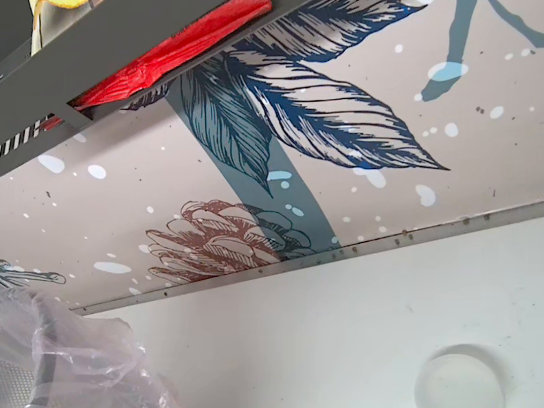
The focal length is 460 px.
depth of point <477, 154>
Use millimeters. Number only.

489

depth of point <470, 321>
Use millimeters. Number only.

438

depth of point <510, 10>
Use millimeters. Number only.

399

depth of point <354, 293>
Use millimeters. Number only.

519

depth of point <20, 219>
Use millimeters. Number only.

672

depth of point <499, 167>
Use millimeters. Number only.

495

